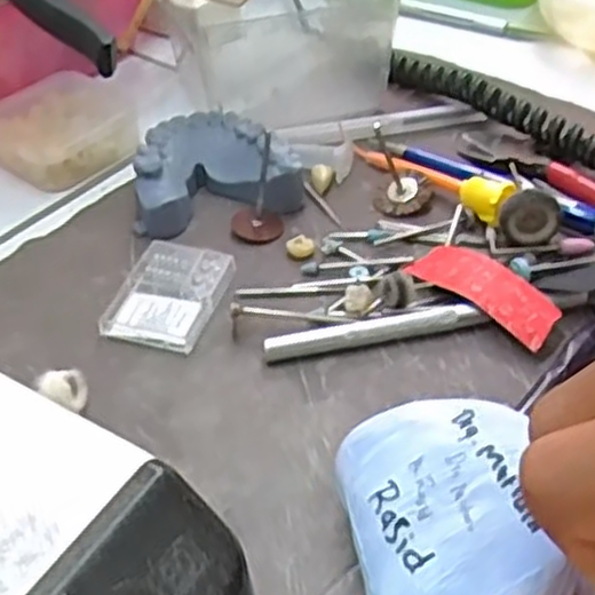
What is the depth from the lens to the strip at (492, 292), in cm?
31.0
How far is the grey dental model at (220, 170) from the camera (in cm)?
36.0
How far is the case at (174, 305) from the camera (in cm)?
31.1
